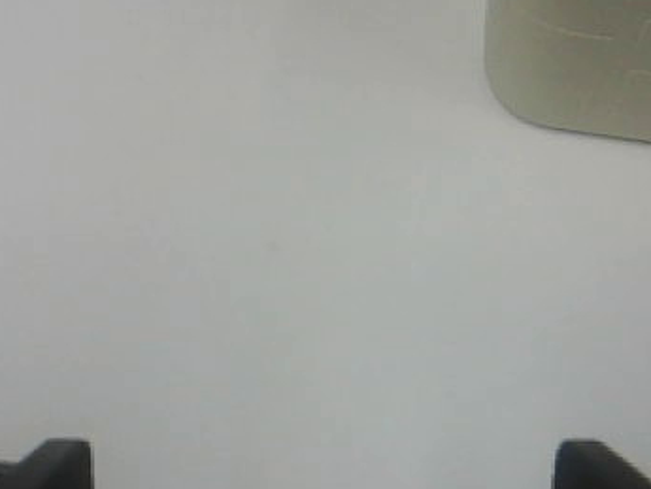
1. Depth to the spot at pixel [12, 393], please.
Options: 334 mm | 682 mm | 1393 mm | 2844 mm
334 mm
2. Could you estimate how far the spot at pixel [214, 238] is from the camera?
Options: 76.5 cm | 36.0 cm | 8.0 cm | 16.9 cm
36.0 cm
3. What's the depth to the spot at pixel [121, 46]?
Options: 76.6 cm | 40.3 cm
40.3 cm
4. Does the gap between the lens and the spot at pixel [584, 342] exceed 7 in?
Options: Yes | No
Yes
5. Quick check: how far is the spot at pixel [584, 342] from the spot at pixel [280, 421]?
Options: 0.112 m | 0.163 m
0.112 m
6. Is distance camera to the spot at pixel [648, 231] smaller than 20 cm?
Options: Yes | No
No
